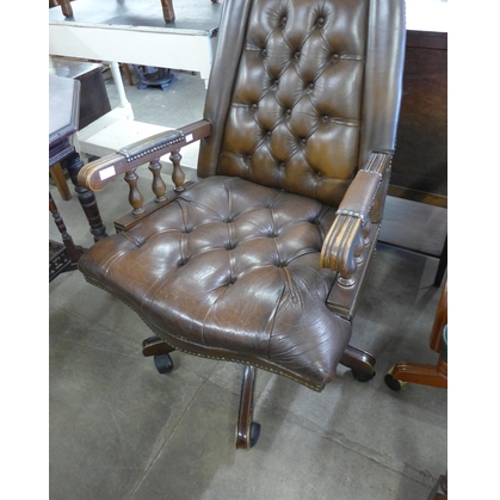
1. How big is the seat cushion at pixel 232,277 along its longest side in inches? Round it.
~21 inches.
